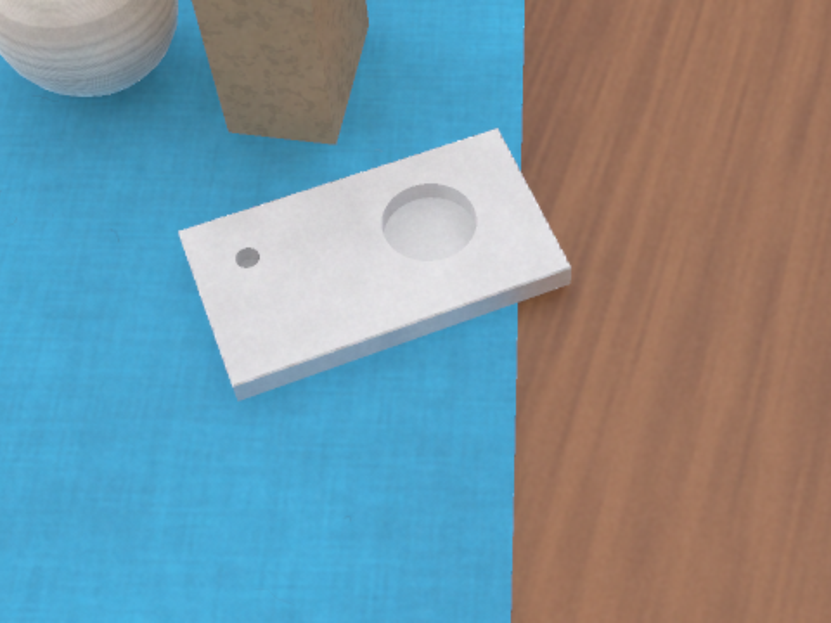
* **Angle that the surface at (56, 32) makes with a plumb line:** 27°
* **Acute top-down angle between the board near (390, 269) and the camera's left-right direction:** 20°
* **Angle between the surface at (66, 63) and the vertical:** 6°
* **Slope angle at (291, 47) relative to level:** 90°
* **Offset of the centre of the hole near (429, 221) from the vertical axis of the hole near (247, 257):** 0.05 meters
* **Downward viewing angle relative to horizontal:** 58°
